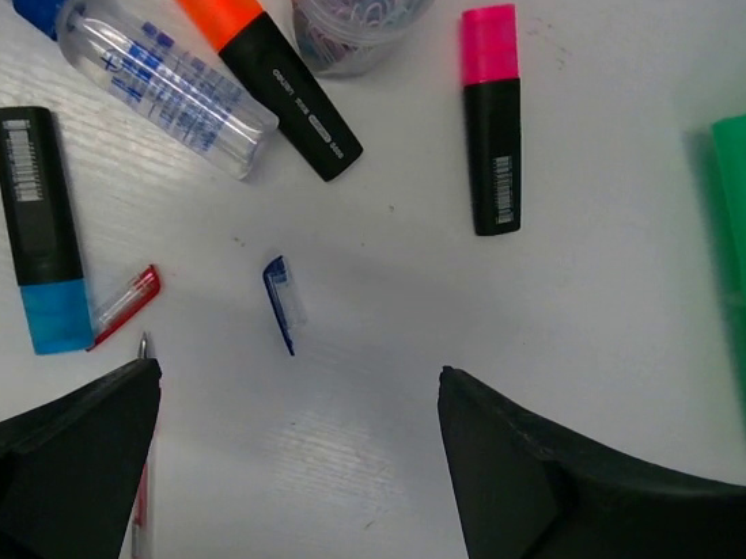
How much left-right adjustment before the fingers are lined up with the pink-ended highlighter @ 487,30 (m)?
0.082 meters to the right.
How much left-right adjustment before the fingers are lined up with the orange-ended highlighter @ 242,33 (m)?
0.026 meters to the left.
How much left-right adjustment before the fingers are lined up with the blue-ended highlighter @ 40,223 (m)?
0.110 meters to the left.
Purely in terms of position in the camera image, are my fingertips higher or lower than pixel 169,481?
Higher.
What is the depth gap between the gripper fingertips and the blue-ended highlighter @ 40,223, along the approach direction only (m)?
0.088 meters.
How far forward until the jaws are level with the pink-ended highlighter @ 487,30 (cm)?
17.2 centimeters.
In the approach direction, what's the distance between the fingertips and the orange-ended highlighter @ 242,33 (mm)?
148 millimeters.
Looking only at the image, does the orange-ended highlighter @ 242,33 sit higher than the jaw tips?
Yes.
